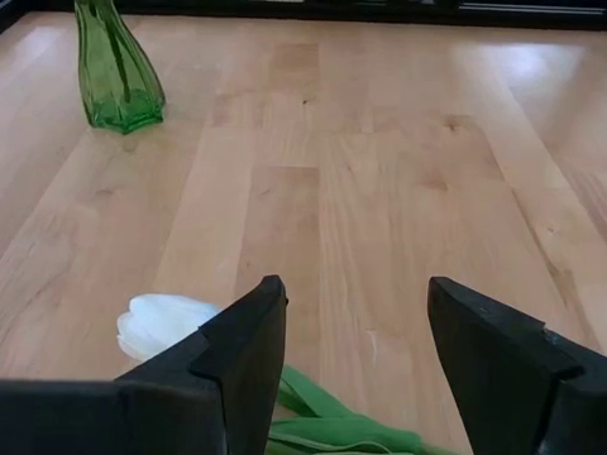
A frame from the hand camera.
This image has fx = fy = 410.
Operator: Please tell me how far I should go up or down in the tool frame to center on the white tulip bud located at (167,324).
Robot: down: 32 millimeters
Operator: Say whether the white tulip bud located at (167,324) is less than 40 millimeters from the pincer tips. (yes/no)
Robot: no
